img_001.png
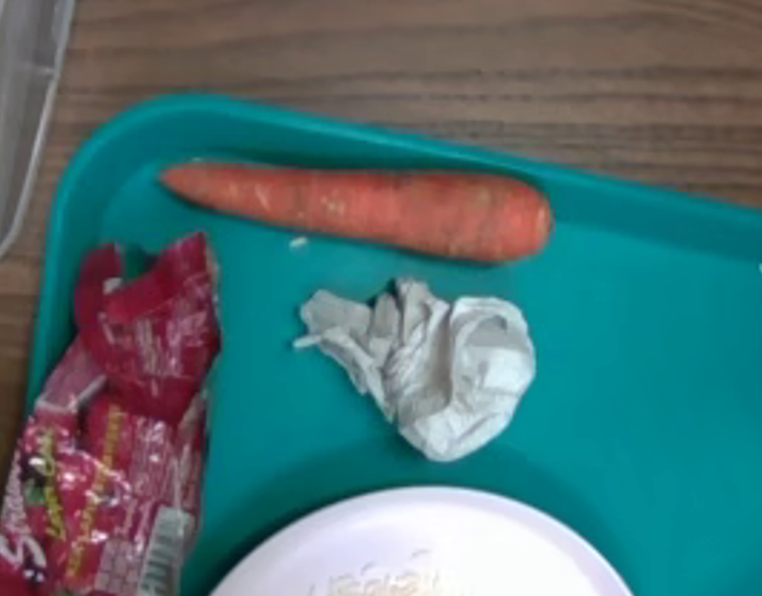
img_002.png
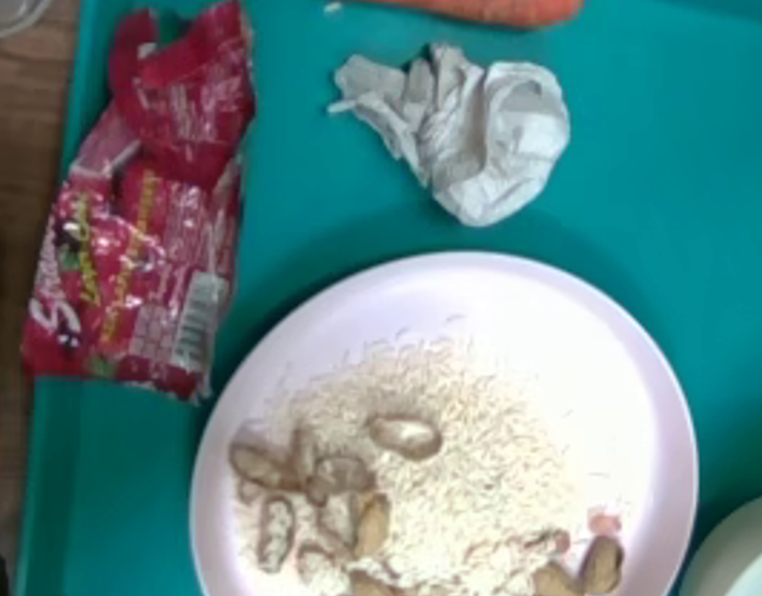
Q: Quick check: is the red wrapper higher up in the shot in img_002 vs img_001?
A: yes
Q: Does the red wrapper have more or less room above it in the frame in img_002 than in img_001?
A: less
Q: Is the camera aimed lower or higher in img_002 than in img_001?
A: lower
